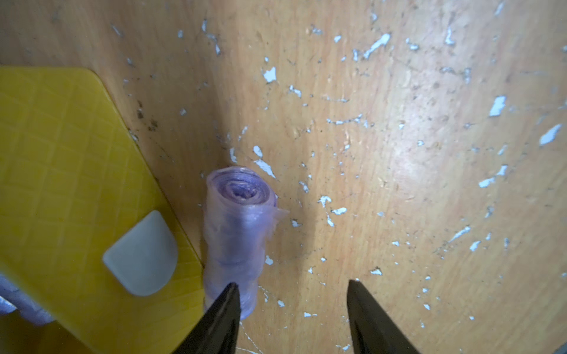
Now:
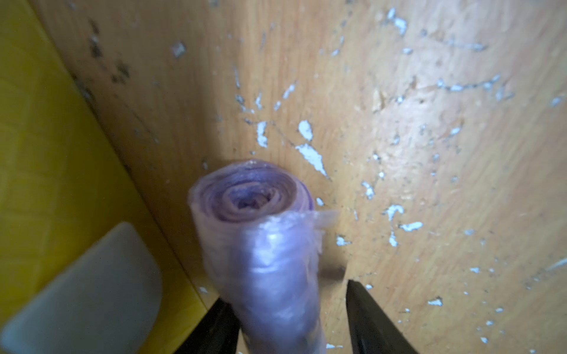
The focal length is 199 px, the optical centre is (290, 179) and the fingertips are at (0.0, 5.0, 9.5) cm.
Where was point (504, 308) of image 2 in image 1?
[431, 276]
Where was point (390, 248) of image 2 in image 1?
[330, 227]
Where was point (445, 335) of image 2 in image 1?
[394, 303]
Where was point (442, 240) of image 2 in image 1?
[364, 220]
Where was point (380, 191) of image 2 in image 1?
[312, 187]
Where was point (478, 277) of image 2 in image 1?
[401, 249]
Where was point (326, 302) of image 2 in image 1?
[295, 273]
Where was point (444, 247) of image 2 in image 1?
[367, 225]
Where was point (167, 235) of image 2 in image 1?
[181, 222]
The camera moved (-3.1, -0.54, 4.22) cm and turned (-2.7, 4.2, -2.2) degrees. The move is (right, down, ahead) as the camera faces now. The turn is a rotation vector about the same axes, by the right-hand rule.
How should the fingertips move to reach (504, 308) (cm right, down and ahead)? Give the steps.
Match in image 1: (431, 276)
Lens distortion: small
With the camera's turn undone = (431, 276) rotated by (2.7, -4.2, 2.2) degrees = (404, 265)
Disparity in x = 404 - 504 = -100 px
Pixels from centre = 404 - 290 = 114 px
Depth = (focal length * move right - pixels from centre * move ahead) / disparity = (199 * (-3.1) - 114 * 4.22) / (-100) = (-616.9 - 481.08) / (-100) = -1097.98 / (-100) = 11.0 cm
Right of the camera: about 11.9 cm
Down from the camera: about 6.7 cm
From the fingertips = (right, down, depth) - fingertips = (11.9, 6.7, 11.0) - (0.0, 5.0, 9.5) = (11.9, 1.7, 1.5) cm
Between the fingers? no
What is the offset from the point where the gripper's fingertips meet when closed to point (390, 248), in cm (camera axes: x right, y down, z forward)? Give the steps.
Match in image 1: (330, 227)
Lens distortion: small
With the camera's turn undone = (330, 227) rotated by (2.7, -4.2, 2.2) degrees = (313, 218)
Disparity in x = 313 - 390 = -77 px
Pixels from centre = 313 - 290 = 23 px
Depth = (focal length * move right - pixels from centre * move ahead) / disparity = (199 * (-3.1) - 23 * 4.22) / (-77) = (-616.9 - 97.06) / (-77) = -713.96 / (-77) = 9.3 cm
Right of the camera: about 4.7 cm
Down from the camera: about 3.0 cm
From the fingertips = (right, down, depth) - fingertips = (4.7, 3.0, 9.3) - (0.0, 5.0, 9.5) = (4.7, -2.0, -0.2) cm
Between the fingers? no
